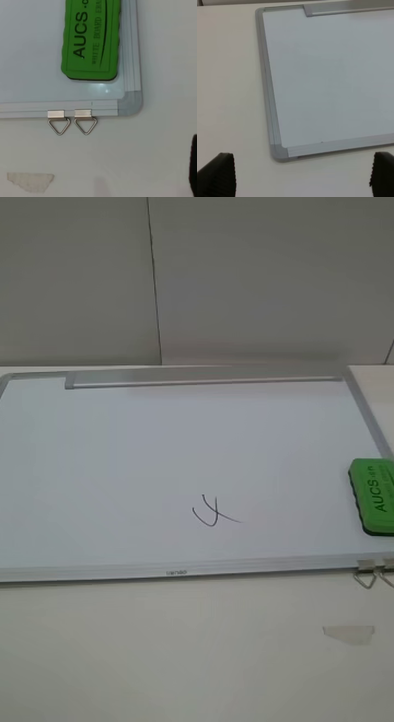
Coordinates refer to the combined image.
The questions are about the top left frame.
does the green eraser at (91,29) fall within 12 cm of gripper tips
Write 1 for yes and 0 for no.
=> 0
